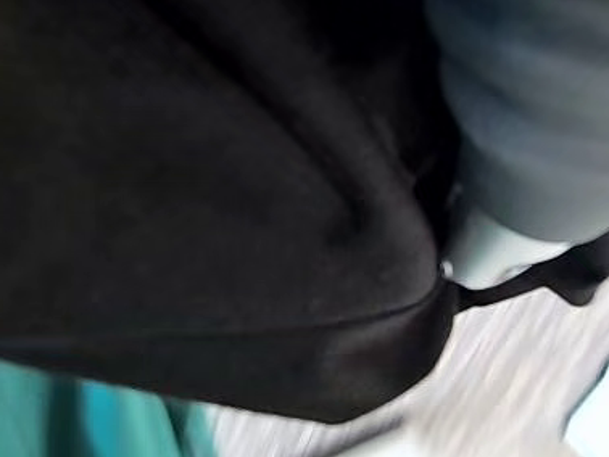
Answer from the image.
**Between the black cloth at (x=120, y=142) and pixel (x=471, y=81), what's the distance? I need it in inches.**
1.8 inches

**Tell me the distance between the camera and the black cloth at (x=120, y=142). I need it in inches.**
Maybe 2.5 inches.

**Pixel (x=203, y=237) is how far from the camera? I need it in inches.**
Looks like 2.7 inches.

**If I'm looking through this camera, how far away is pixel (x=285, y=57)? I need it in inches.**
Depth: 2.3 inches.

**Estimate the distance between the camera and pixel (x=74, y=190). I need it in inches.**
Pixel (x=74, y=190) sits about 2.6 inches away.

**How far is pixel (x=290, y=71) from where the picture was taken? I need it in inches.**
Depth: 2.4 inches.

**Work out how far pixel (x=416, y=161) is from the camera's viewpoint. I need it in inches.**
Maybe 2.9 inches.

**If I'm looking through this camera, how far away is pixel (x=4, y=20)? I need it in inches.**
That's 2.2 inches.

